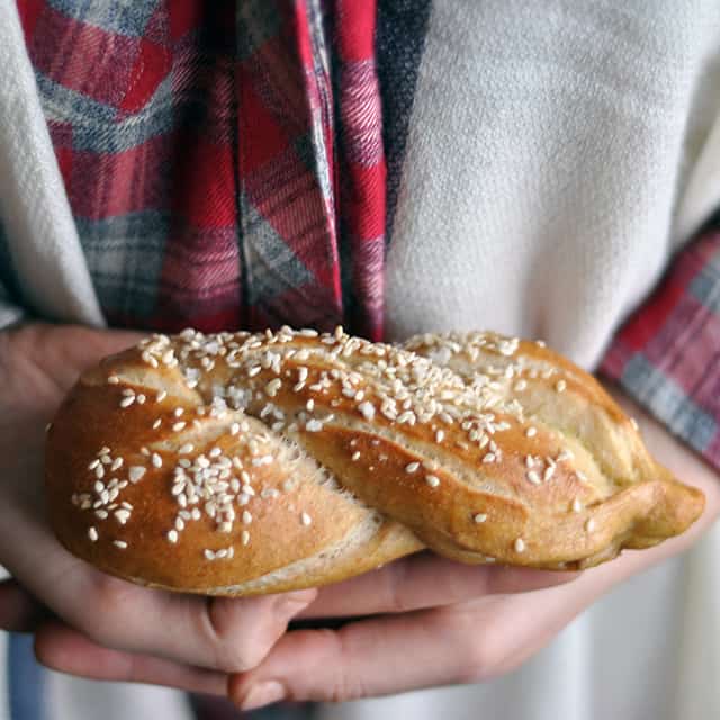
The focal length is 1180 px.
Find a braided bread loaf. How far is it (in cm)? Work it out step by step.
Position in the image: (348, 459)
Edges: (46, 464), (703, 500)
Span in the image = sqrt((703 - 46)^2 + (500 - 464)^2) = 658 px
Physical span: about 16.5 cm
Depth = focal length * physical span / span in the image = 1180 * 16.5 / 658 = 29.6 cm
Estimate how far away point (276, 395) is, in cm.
30.1
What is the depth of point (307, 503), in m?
0.292
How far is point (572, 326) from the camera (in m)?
0.359
